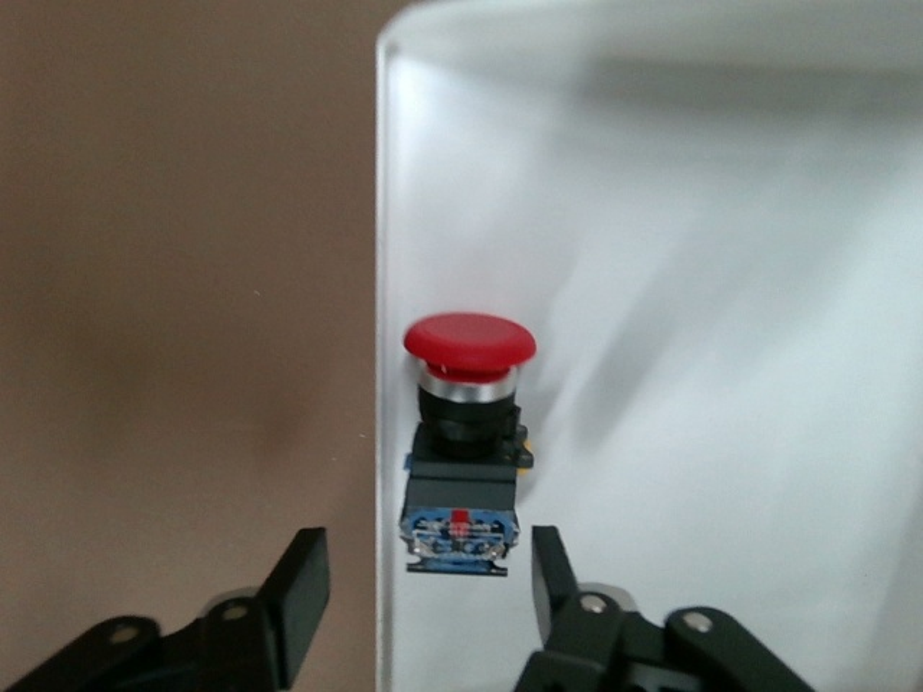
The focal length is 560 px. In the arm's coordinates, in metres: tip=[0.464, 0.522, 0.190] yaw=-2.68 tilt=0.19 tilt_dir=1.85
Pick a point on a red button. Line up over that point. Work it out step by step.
Red button: at (466, 431)
Spot straight below the gripper: (442, 446)
Error right in the picture ≈ 0.010 m
Error up in the picture ≈ 0.007 m
Picture right, in the arm's axes = (cos(yaw), sin(yaw)) = (cos(-2.68), sin(-2.68)) = (-0.895, -0.445)
Picture up, in the arm's axes = (-sin(yaw), cos(yaw)) = (0.445, -0.895)
Move = error right × picture right + error up × picture up = 0.010 × (-0.895, -0.445) + 0.007 × (0.445, -0.895) = (-0.006, -0.011) m
Target = tip + move = (0.464, 0.522) + (-0.006, -0.011) = (0.458, 0.511) m
Length of the move = √((-0.006)² + (-0.011)²) = 0.013 m
Lined up already (within 0.02 m)? 0.013 < 0.02, so yes
